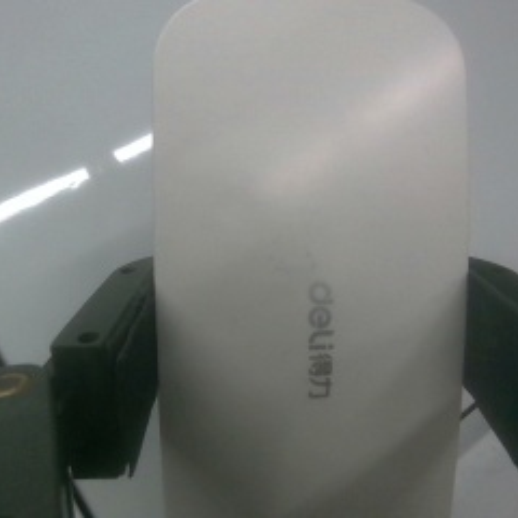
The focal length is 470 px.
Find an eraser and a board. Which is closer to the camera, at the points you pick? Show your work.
Eraser: at (309, 268), depth ≈ 8.7 cm
Board: at (1, 106), depth ≈ 16.8 cm
Compare the depths: 8.7 < 16.8
Closer to the camera: eraser
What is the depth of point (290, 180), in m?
0.09
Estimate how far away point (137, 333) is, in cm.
7.8
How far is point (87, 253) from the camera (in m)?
0.17
